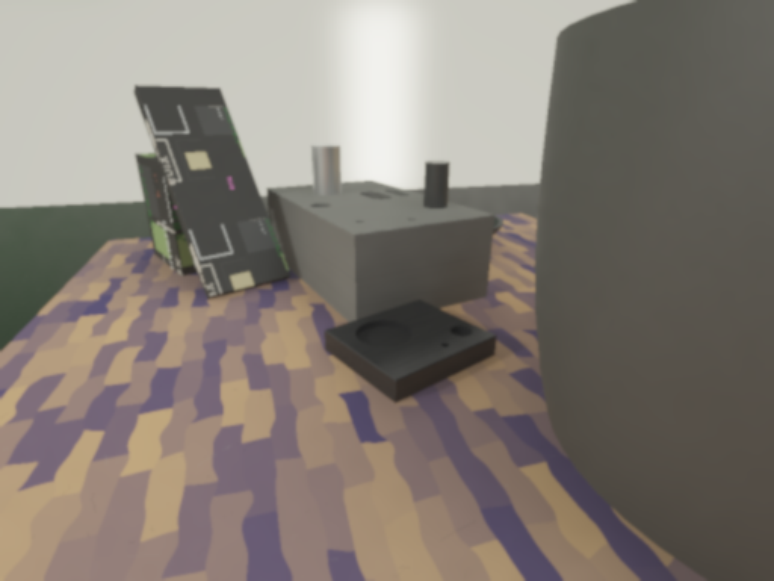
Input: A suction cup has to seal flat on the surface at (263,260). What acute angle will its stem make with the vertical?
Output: 56°
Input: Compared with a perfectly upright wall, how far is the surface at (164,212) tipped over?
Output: 1°
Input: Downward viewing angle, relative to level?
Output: 22°
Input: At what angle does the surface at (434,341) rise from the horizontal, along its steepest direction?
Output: 1°
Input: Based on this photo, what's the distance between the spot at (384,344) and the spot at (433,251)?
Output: 8.5cm
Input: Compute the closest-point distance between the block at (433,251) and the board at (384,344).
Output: 0.4cm
